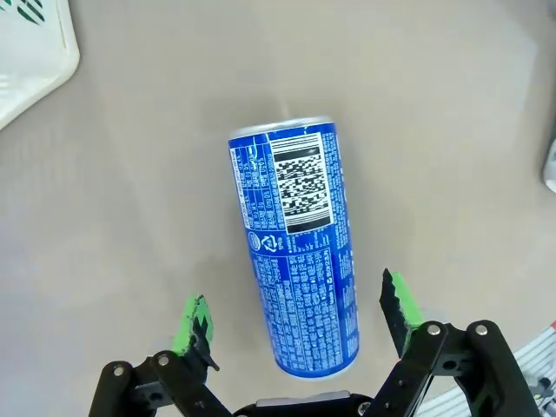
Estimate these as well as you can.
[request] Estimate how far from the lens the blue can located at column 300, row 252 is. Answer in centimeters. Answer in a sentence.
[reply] The distance from the camera to the blue can located at column 300, row 252 is 13.5 centimeters.
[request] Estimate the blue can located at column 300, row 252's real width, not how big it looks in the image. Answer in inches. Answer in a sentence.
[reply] The real-world width of the blue can located at column 300, row 252 is close to 1.9 inches.
